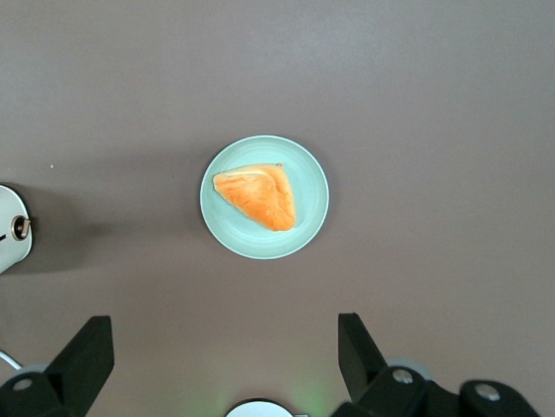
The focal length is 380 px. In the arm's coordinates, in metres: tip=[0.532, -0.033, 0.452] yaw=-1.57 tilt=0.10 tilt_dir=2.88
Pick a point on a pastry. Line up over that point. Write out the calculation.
Pastry: at (257, 197)
Where the gripper would land: (255, 148)
Offset right in the picture: about 0.001 m
Offset up in the picture: about -0.069 m
Picture right, in the arm's axes = (cos(yaw), sin(yaw)) = (cos(-1.57), sin(-1.57)) = (0.001, -1.000)
Picture up, in the arm's axes = (-sin(yaw), cos(yaw)) = (1.000, 0.001)
Move = offset right * picture right + offset up * picture up = 0.001 * (0.001, -1.000) + (-0.069) * (1.000, 0.001) = (-0.069, -0.001) m
New position = tip + move = (0.532, -0.033) + (-0.069, -0.001) = (0.463, -0.034) m
Distance to move = sqrt((-0.069)^2 + (-0.001)^2) = 0.069 m
Lined up before the move (within 0.02 m)? 0.069 >= 0.02, so no
